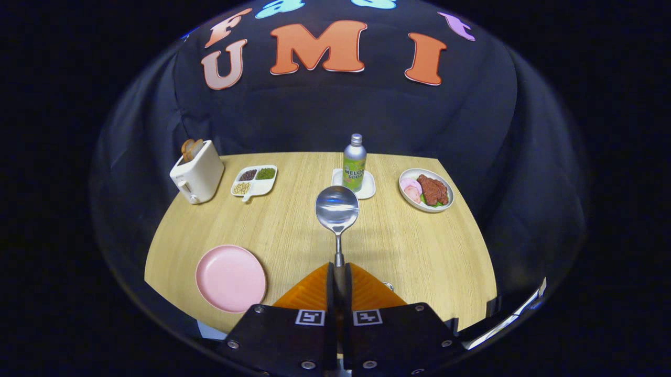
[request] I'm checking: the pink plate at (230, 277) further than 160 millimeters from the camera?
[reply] yes
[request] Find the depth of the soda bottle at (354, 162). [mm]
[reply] roughly 429 millimeters
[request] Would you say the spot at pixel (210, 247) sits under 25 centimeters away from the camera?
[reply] no
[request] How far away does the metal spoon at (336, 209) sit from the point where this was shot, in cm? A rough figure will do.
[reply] roughly 15 centimeters
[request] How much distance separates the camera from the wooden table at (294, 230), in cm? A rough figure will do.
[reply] roughly 42 centimeters
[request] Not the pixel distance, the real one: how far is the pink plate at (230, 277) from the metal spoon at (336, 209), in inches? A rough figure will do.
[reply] roughly 14 inches
